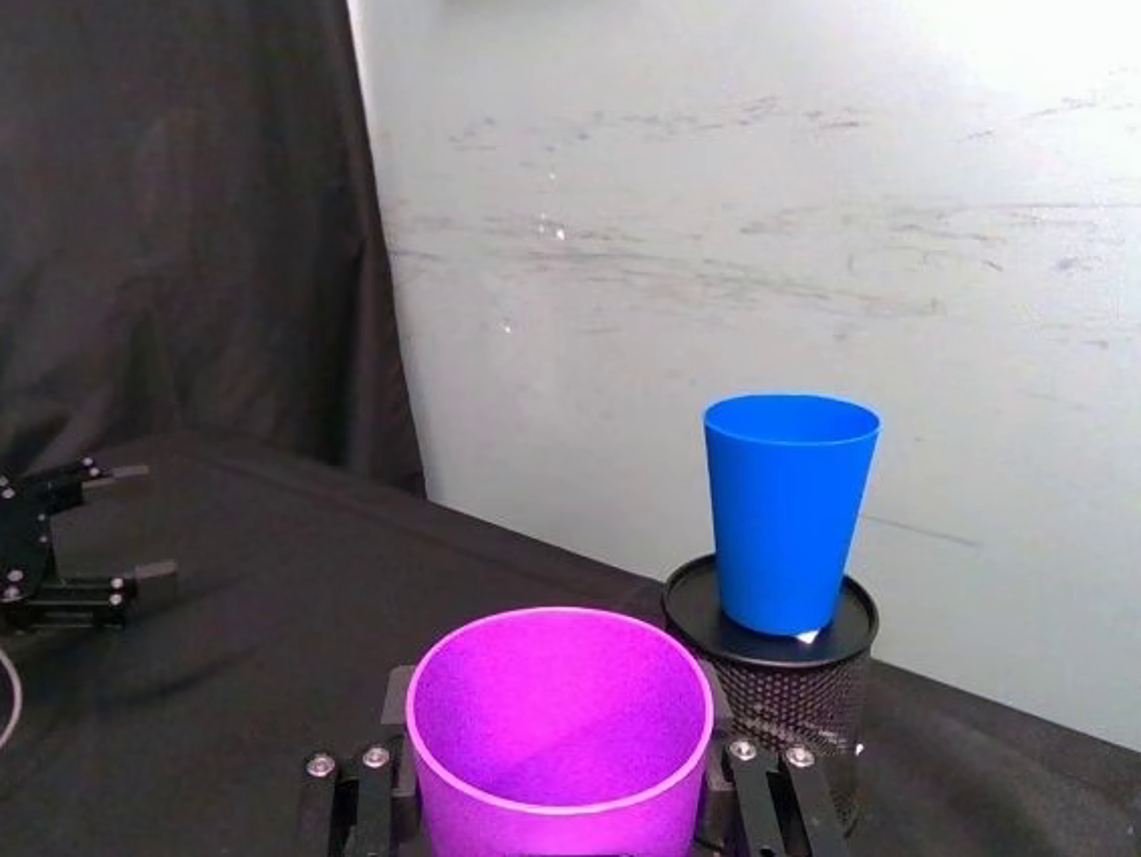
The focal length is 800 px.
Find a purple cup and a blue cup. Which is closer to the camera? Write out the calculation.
Purple cup: pixel (557, 720), depth ≈ 16.9 cm
Blue cup: pixel (789, 454), depth ≈ 27.2 cm
Compare the depths: 16.9 < 27.2
Closer to the camera: purple cup
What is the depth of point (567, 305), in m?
0.86
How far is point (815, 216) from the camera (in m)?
0.65
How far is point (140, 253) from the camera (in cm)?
80.7
